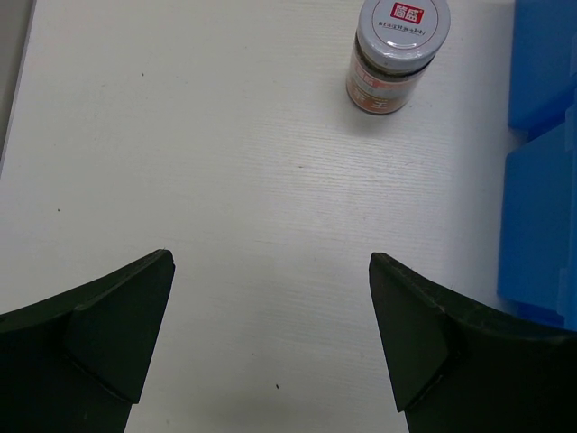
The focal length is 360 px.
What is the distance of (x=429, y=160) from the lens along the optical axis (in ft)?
1.059

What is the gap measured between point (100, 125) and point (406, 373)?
1.186 feet

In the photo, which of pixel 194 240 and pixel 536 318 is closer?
pixel 536 318

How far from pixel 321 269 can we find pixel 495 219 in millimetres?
161

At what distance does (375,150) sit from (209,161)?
15.7 cm

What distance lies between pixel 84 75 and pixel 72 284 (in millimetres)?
213

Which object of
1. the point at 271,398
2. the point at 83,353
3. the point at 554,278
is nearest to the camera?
the point at 83,353

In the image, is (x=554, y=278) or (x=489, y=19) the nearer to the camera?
(x=554, y=278)

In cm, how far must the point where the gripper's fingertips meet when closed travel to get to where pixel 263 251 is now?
17.9

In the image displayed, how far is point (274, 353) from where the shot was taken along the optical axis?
318 millimetres

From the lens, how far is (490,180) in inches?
12.44

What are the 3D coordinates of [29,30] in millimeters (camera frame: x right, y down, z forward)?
(-270, -203, 375)

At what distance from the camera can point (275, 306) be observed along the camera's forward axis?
322 millimetres

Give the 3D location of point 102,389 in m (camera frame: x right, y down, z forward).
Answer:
(-0.048, 0.046, 0.094)

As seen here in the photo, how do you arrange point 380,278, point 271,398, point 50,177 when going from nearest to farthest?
point 380,278 → point 271,398 → point 50,177

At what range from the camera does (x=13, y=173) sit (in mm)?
358

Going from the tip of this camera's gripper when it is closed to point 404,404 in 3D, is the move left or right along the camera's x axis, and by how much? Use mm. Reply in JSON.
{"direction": "right", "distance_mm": 42}

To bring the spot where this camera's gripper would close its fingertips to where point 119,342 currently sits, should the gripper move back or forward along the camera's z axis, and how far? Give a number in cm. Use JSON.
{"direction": "back", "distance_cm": 4.6}

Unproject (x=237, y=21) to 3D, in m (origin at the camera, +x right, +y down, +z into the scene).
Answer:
(-0.044, -0.199, 0.352)

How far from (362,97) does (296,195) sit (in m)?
0.104

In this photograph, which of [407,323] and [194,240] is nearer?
[407,323]

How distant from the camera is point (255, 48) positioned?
13.69 inches

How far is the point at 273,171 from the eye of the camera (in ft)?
1.096

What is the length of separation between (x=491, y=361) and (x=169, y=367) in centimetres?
31.9

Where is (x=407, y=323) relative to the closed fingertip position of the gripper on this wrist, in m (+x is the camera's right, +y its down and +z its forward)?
(0.042, 0.013, -0.047)

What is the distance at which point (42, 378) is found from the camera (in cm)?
7.2

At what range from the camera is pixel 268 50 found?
1.137 feet
